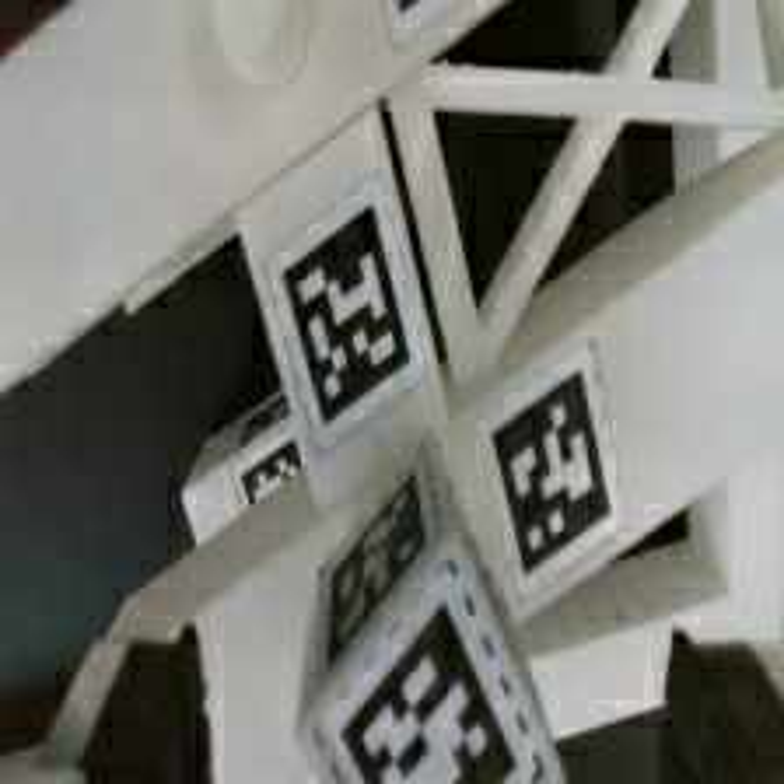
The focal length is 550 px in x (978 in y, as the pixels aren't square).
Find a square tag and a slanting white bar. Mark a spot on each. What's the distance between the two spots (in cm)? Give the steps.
Square tag: at (551, 460), depth ≈ 11.7 cm
Slanting white bar: at (477, 92), depth ≈ 11.4 cm
Difference in the image plane ≈ 4.6 cm
Depth difference = 11.7 - 11.4 = 0.3 cm
Straight-line distance = √(difference in the image plane² + depth difference²) = √(4.6² + 0.3²) = 4.6 cm
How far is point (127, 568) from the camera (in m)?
0.224
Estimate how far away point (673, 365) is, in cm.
11.6
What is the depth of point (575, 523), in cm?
12.0
